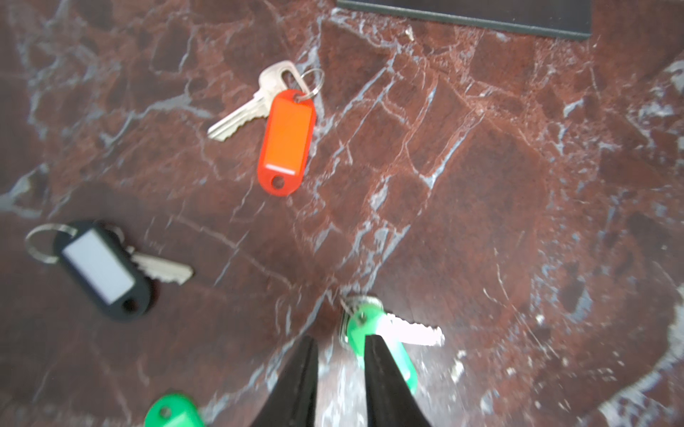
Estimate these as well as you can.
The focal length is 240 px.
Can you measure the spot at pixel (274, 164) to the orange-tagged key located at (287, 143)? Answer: 1.1 cm
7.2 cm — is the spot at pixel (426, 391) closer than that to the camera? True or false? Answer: False
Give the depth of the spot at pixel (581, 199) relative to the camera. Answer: 13.3 cm
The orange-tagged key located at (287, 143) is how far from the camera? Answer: 11.6 cm
